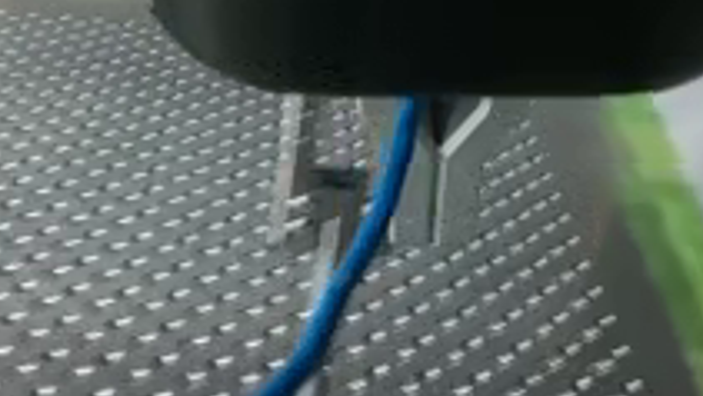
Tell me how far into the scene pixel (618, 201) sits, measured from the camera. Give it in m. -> 0.520 metres
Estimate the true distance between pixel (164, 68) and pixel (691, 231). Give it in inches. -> 12.2 inches
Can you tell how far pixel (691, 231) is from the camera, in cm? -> 50.5 centimetres
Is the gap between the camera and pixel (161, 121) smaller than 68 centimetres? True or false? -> True
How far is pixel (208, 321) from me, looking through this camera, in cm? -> 40.1 centimetres
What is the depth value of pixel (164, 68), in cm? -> 59.8 centimetres
